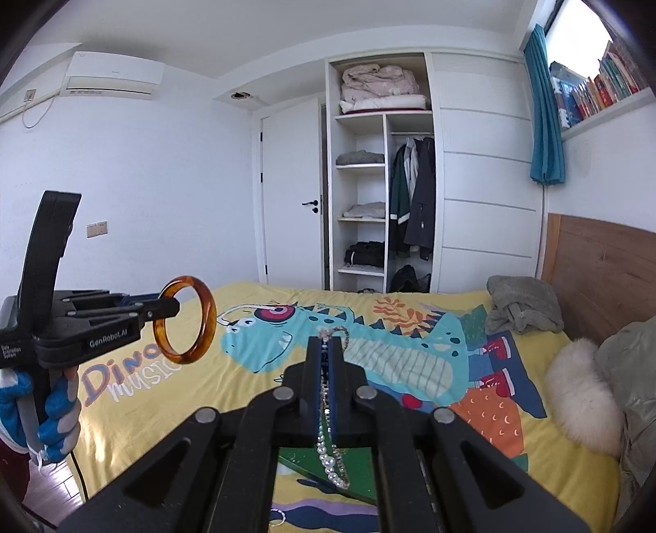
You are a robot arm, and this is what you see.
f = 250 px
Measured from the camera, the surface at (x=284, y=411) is 2.8 inches away.
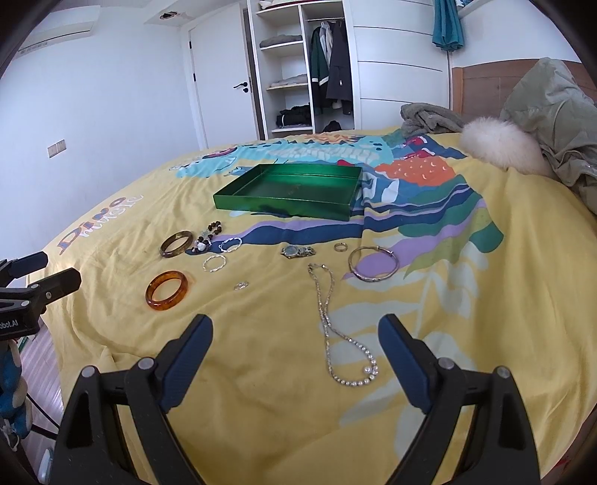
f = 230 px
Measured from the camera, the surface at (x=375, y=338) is 8.3 inches away.
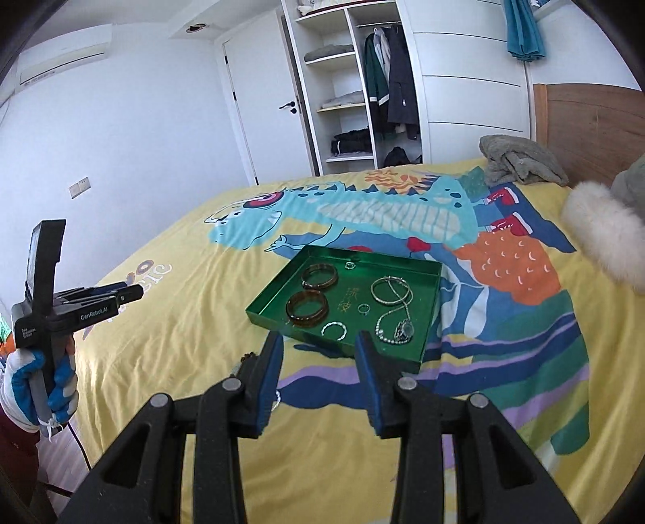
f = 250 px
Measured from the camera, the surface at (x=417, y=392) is 2.8 inches away.
